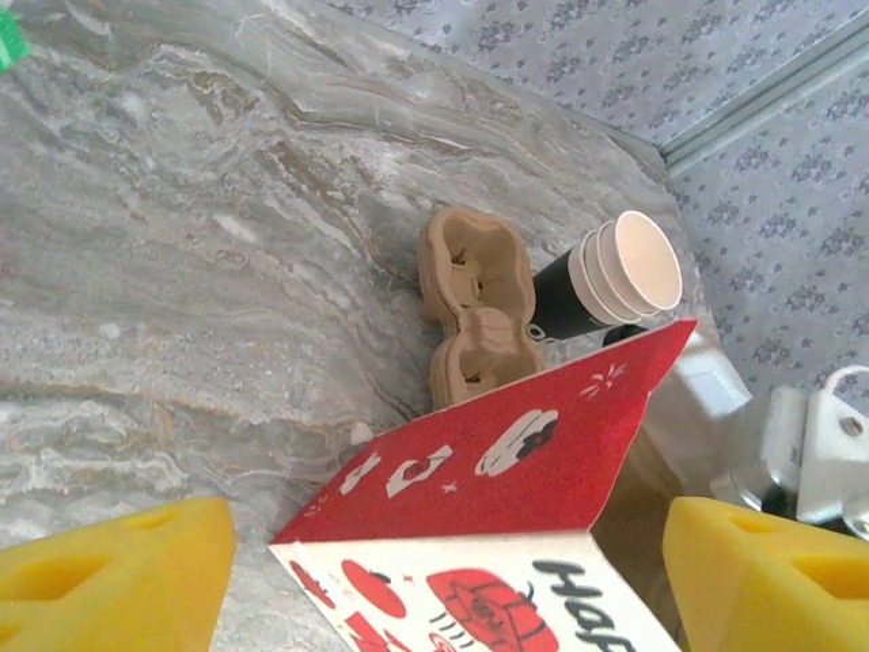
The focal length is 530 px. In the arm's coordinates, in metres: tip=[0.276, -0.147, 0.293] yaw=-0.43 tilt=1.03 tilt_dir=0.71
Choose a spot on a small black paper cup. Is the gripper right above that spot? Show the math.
Small black paper cup: pixel (560, 296)
Going straight down, the gripper lands at: (172, 565)
Offset right in the image ≈ 0.256 m
Offset up in the image ≈ 0.217 m
Image right, in the arm's axes = (cos(yaw), sin(yaw)) = (cos(-0.43), sin(-0.43)) = (0.909, -0.417)
Image up, in the arm's axes = (-sin(yaw), cos(yaw)) = (0.417, 0.909)
Move = offset right * image right + offset up * image up = 0.256 * (0.909, -0.417) + 0.217 * (0.417, 0.909) = (0.323, 0.091) m
New position = tip + move = (0.276, -0.147) + (0.323, 0.091) = (0.599, -0.056) m
Length of the move = sqrt(0.323^2 + 0.091^2) = 0.336 m
Lined up (within 0.02 m)? 0.336 >= 0.02, so no
